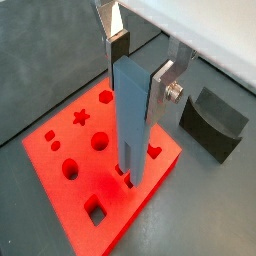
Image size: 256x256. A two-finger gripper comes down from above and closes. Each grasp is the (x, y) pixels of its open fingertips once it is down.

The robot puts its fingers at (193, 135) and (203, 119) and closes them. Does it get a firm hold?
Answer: Yes

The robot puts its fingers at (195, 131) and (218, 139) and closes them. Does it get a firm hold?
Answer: No

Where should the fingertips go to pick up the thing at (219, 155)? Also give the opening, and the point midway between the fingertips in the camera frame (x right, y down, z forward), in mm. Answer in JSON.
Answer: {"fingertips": [[217, 126], [233, 165]], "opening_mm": 73, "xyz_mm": [208, 24, 323]}

